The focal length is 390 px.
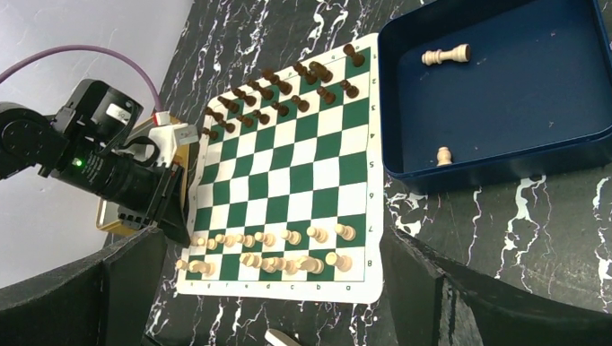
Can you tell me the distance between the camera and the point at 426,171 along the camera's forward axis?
0.347 meters

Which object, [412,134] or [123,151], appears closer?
[412,134]

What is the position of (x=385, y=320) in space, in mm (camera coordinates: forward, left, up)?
(377, -77, -145)

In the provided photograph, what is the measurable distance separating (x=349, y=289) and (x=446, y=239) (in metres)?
0.113

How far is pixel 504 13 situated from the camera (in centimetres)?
41.4

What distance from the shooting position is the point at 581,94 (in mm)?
346

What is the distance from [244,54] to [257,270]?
1.247ft

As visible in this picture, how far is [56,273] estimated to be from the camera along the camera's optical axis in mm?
93

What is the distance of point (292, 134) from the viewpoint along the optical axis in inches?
21.15

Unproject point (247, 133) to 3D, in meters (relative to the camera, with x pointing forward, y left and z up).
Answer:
(0.596, 0.090, 0.061)

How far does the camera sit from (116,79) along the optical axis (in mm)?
791

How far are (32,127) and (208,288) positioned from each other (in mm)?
293

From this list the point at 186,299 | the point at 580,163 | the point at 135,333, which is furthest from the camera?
the point at 186,299

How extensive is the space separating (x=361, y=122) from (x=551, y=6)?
215 millimetres

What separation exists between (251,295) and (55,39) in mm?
599

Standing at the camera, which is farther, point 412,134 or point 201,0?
point 201,0

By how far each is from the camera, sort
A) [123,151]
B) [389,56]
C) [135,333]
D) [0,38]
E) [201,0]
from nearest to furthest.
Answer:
[135,333] → [389,56] → [123,151] → [0,38] → [201,0]

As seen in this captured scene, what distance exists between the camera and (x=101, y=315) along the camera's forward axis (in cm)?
9.7

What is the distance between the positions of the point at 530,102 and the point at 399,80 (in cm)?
14.3

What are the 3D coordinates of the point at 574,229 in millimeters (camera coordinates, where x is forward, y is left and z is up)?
(316, -215, -45)

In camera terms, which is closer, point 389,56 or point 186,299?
point 389,56

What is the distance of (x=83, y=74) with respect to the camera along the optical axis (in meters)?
0.742

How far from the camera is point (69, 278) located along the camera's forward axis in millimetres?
89
